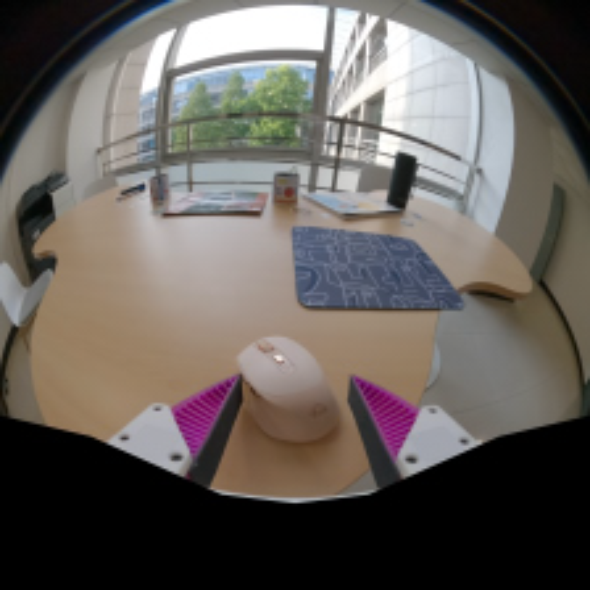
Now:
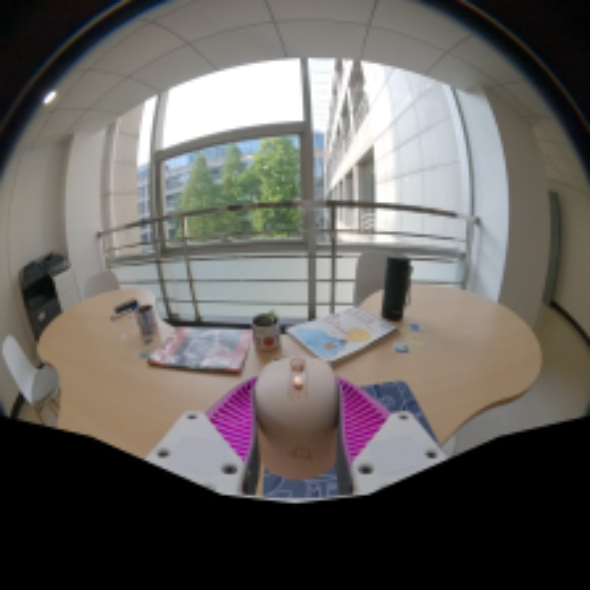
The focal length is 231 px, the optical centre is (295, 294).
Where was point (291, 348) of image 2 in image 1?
[306, 206]
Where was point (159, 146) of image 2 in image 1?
[172, 65]
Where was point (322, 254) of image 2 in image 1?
[325, 164]
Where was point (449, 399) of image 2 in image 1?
[454, 263]
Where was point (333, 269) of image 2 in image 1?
[334, 179]
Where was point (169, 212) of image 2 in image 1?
[175, 120]
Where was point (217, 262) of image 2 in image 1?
[219, 165]
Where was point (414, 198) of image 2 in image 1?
[420, 138]
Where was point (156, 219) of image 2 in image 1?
[160, 128]
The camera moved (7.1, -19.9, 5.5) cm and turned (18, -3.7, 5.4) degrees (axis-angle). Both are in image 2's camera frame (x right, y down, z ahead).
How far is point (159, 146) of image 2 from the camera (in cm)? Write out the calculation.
Match in image 1: (172, 65)
Lens distortion: too large to triangulate
Estimated depth ≈ 168.2 cm
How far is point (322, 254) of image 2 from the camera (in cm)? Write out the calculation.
Match in image 1: (325, 164)
Lens distortion: too large to triangulate
Estimated depth ≈ 189.5 cm
